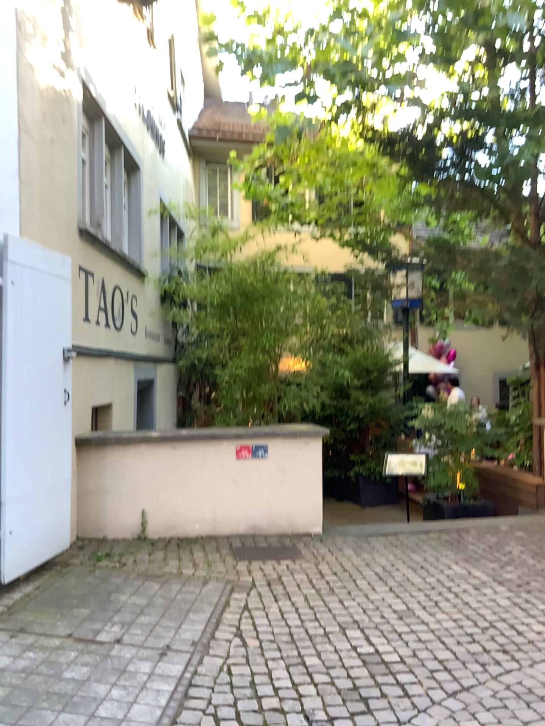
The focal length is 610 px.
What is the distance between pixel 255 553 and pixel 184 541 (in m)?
0.57

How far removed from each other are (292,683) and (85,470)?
230cm

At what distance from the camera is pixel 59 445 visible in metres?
4.01

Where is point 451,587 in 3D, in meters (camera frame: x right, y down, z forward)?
(1.21, 1.56, 4.07)

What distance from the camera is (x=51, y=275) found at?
3.84m

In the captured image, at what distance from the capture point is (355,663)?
2975 mm

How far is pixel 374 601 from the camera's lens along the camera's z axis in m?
3.82

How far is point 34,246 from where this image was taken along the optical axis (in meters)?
3.75

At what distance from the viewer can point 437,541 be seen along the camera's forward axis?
4953 millimetres

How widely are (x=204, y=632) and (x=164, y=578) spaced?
83cm

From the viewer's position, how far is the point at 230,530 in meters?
4.95

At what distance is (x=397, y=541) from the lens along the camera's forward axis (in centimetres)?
497

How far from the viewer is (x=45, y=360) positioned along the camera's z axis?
3.83m

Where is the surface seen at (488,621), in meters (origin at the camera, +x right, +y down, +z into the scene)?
(1.27, 1.56, 3.55)

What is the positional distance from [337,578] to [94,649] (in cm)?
180

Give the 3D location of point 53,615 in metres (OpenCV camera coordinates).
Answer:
(-1.19, 1.43, 3.33)
